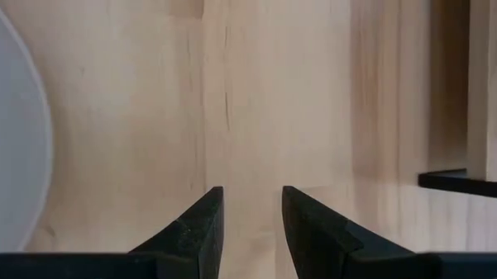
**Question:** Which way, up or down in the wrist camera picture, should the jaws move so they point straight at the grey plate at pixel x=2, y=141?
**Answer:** up

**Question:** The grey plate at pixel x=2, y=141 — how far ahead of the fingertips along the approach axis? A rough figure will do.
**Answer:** 2cm

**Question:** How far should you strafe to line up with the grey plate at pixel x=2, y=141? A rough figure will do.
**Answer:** left: 12cm

